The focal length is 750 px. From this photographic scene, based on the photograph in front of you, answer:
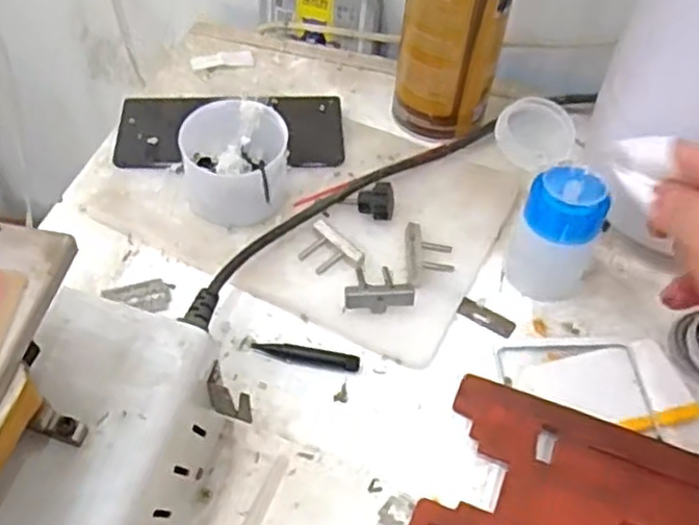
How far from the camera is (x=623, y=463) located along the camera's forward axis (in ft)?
1.24

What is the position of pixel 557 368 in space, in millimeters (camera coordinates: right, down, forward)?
(109, 56, 420)

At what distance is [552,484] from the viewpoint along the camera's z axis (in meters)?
0.37

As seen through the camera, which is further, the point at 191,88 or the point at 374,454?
the point at 191,88

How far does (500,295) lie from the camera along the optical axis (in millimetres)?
453

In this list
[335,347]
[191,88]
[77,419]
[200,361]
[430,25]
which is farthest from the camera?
[191,88]

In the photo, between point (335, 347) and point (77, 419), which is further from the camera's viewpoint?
point (335, 347)

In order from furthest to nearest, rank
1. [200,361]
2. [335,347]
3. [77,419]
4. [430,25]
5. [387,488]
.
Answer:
1. [430,25]
2. [335,347]
3. [387,488]
4. [200,361]
5. [77,419]

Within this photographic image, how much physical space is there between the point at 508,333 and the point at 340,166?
6.15 inches

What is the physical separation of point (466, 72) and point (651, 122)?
0.411ft

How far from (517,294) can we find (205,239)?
7.46 inches

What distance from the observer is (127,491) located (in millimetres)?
277

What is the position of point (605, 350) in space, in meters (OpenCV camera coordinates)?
(0.137, 0.047, 0.427)

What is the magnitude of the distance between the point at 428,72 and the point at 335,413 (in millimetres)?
237

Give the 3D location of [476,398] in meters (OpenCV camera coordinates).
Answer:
(0.064, 0.069, 0.397)

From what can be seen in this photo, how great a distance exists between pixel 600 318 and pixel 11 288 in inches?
12.78

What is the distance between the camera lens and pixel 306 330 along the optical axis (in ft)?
1.40

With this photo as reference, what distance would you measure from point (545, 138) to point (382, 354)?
0.15 metres

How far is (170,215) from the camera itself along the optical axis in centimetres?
46.4

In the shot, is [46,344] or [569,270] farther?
[569,270]

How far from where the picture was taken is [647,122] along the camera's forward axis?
1.344 ft

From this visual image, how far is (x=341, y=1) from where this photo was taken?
1.875ft

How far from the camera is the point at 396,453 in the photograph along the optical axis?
1.259ft
